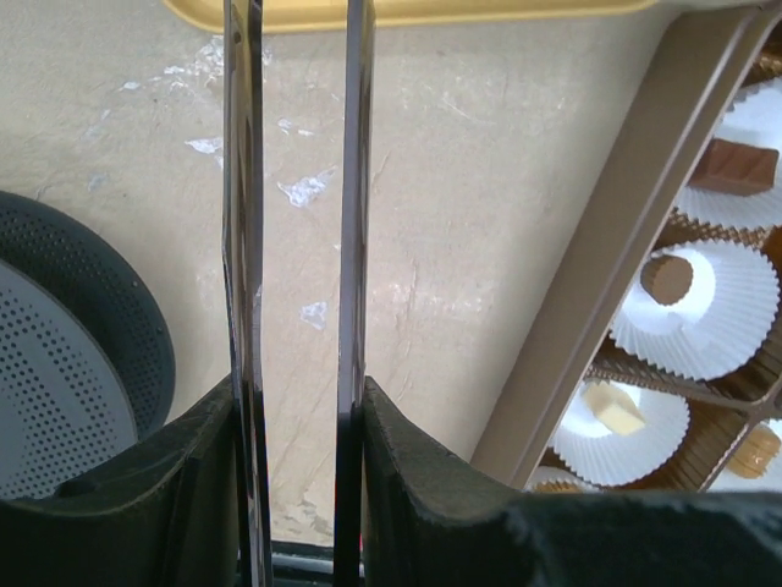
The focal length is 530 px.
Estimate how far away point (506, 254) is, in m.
0.279
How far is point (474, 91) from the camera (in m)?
0.247
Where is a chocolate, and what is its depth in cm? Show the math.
Pixel: (734, 170)
Opposite edges: (729, 194), (739, 143)
Size in pixels = sqrt((739 - 729)**2 + (194 - 143)**2) = 52 px
Actual size ~ 2.2 cm
Distance = focal length * actual size / size in pixels = 530 * 2.2 / 52 = 22.4 cm
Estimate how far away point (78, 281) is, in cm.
28.9
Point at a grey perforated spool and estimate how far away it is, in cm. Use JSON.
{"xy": [22, 231], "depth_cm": 27.8}
